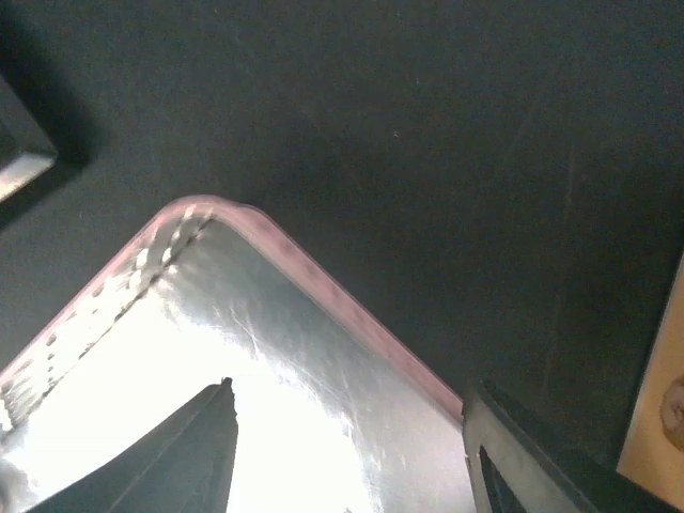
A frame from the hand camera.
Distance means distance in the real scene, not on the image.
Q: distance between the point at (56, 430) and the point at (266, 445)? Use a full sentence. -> From the point at (56, 430) to the point at (266, 445) it is 2.9 inches.
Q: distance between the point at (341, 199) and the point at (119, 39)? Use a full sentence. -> From the point at (341, 199) to the point at (119, 39) it is 3.5 inches.
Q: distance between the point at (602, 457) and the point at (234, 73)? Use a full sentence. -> From the point at (602, 457) to the point at (234, 73) it is 7.3 inches.
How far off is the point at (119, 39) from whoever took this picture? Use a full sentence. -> The estimated depth of the point at (119, 39) from the camera is 5.3 inches.
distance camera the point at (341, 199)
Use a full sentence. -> Looking through the camera, the point at (341, 199) is about 5.5 inches away.
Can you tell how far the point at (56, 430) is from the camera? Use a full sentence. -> The range from the camera to the point at (56, 430) is 5.6 inches.
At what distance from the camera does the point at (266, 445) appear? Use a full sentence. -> Along the camera's viewing axis, the point at (266, 445) is 5.7 inches out.
